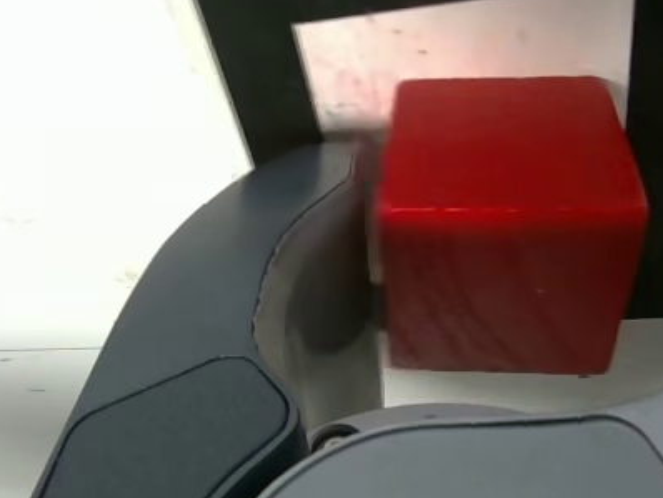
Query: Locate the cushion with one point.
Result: I'd need a view that shows the cushion, and this one doesn't.
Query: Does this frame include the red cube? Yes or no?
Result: yes
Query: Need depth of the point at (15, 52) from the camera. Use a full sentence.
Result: The point at (15, 52) appears at a camera distance of 13.5 centimeters.
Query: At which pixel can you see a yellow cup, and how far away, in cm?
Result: I can't tell, because I don't see any yellow cup.
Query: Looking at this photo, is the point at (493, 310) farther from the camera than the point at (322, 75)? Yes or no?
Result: no
